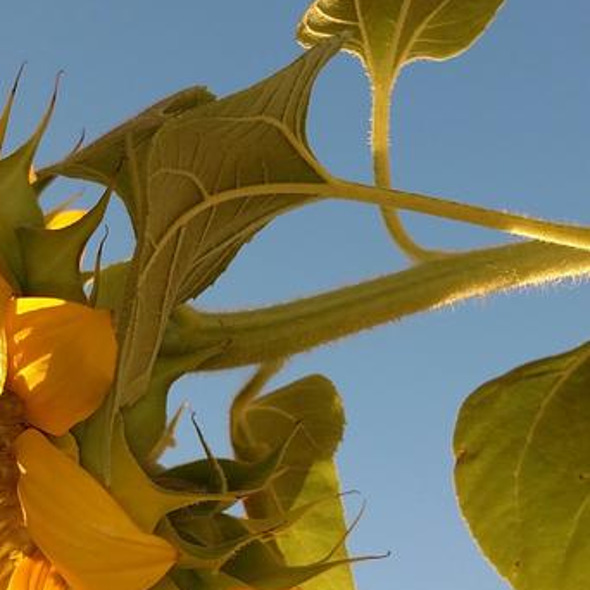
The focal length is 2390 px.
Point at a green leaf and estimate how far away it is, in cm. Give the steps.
Position in the image: (207, 200)
Opposite edges: (114, 401), (325, 42)
Apparent span = sqrt((325 - 114)^2 + (401 - 42)^2) = 416 px
Real span: about 9.5 cm
Distance = focal length * real span / apparent span = 2390 * 9.5 / 416 = 54.6 cm
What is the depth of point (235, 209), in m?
0.554
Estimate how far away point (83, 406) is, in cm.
58.5
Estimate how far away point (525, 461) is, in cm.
61.2
